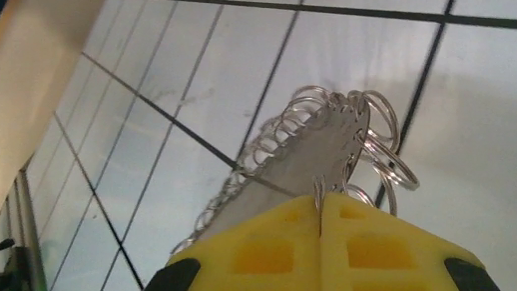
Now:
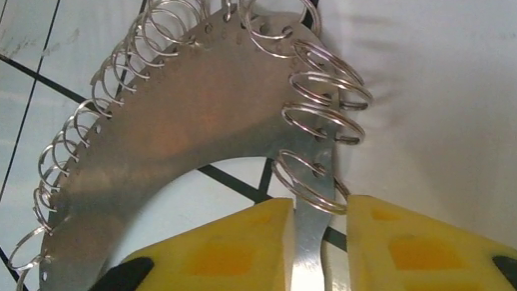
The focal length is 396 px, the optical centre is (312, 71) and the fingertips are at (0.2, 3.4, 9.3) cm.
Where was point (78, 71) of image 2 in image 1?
[210, 123]
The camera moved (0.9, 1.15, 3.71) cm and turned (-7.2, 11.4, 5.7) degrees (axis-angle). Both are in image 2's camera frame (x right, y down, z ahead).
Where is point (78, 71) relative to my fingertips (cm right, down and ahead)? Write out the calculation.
Match in image 1: (210, 123)
Lens distortion: too large to triangulate
Depth ≈ 21.1 cm
Right of the camera = (x - centre x) * depth / focal length = (78 - 312) * 21.1 / 396 = -12.5 cm
Down from the camera = (y - centre y) * depth / focal length = (71 - 71) * 21.1 / 396 = 0.0 cm
Offset = (right, down, depth) - fingertips = (-12.5, 0.0, 21.1) - (0.2, 3.4, 9.3) = (-12.7, -3.4, 11.8) cm
Between the fingers? no
